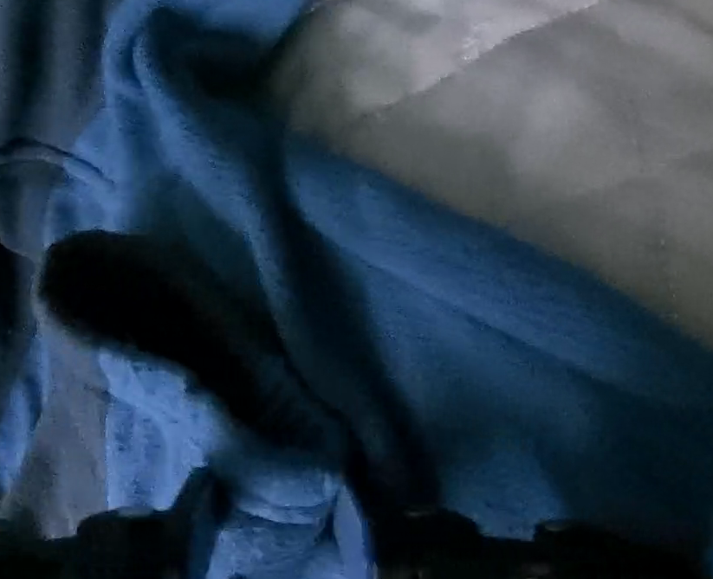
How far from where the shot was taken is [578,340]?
4.45 inches

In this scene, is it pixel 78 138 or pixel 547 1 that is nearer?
pixel 547 1

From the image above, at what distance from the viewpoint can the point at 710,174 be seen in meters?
0.111

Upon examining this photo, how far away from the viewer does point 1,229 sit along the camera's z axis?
0.911 ft

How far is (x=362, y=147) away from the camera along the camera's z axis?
0.173 m

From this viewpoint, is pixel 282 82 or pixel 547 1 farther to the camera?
pixel 282 82

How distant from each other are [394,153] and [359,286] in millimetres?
39

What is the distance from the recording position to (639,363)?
0.104 m

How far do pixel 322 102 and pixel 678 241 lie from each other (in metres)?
0.108

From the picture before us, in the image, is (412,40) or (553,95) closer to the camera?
(553,95)

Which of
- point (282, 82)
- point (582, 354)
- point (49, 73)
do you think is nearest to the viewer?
point (582, 354)

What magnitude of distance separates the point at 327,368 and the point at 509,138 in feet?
0.217

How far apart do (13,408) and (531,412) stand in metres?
0.289

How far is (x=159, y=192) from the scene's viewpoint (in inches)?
7.23

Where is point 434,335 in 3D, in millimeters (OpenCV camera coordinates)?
(16, 9, 133)

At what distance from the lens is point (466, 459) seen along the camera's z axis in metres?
0.120

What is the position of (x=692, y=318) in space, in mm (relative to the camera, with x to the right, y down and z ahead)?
(64, 4, 112)

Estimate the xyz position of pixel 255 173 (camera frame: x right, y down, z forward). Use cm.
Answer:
(-2.5, -3.0, 16.2)

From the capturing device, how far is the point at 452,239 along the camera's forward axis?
138mm

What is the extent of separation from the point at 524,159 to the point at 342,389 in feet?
0.213

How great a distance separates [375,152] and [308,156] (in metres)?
0.018

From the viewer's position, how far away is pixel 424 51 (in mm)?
161

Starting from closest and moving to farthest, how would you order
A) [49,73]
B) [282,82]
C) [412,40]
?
[412,40] → [282,82] → [49,73]
